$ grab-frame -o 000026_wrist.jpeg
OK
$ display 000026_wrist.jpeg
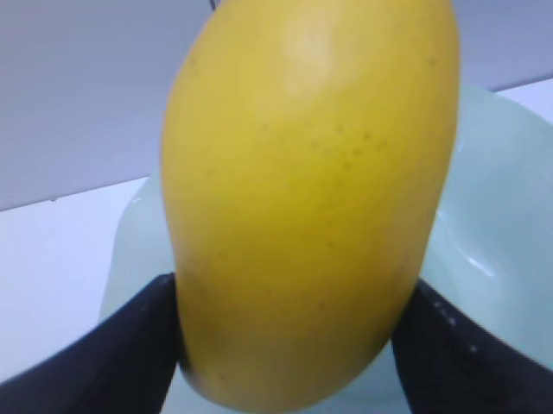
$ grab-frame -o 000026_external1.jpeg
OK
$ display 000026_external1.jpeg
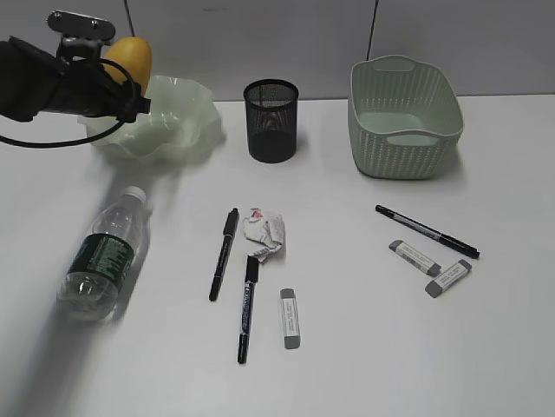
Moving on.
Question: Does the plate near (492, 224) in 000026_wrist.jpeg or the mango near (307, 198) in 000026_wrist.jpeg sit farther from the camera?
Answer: the plate

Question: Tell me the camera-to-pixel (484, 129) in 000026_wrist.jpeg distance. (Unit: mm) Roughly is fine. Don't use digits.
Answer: two hundred five millimetres

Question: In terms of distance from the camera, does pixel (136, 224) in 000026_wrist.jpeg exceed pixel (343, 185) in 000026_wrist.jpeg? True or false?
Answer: true

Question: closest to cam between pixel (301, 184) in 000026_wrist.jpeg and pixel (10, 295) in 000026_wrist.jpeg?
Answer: pixel (301, 184) in 000026_wrist.jpeg

